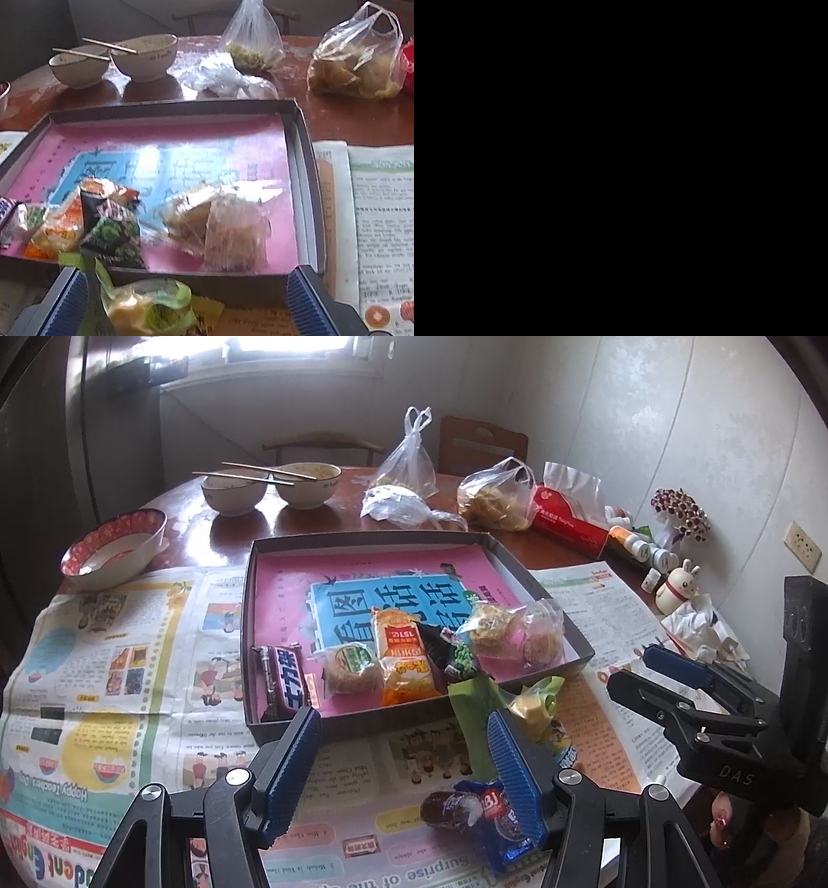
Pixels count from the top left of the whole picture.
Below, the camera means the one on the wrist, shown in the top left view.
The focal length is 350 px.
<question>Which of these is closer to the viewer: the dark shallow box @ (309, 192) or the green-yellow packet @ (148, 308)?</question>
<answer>The nearer one is the green-yellow packet.</answer>
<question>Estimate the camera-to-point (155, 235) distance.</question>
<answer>The camera is 26.3 cm from point (155, 235).</answer>
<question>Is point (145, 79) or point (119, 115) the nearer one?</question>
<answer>Closer: point (119, 115)</answer>
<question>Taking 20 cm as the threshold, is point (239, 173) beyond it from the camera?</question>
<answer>Yes</answer>
